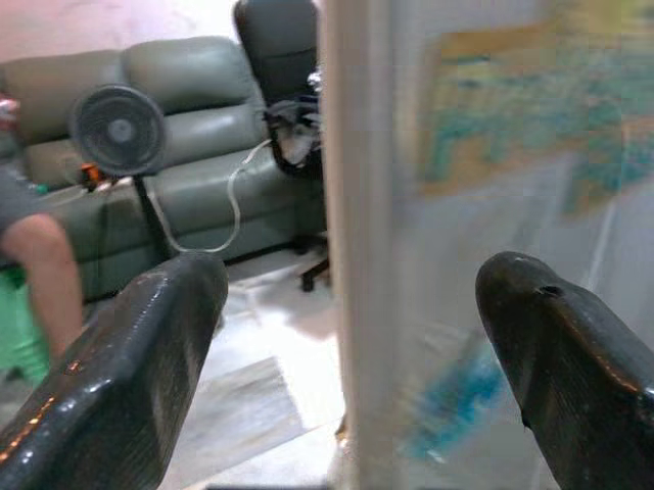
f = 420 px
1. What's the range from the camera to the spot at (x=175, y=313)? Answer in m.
Depth: 0.072 meters.
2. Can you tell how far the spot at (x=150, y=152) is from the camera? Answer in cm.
110.2 centimeters or so.
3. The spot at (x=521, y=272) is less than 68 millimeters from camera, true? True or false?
false
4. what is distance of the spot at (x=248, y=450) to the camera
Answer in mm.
Approximately 917 millimeters.
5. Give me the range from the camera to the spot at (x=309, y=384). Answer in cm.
The camera is 104.5 centimeters from the spot at (x=309, y=384).
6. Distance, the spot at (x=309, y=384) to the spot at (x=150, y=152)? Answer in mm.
approx 731 millimeters
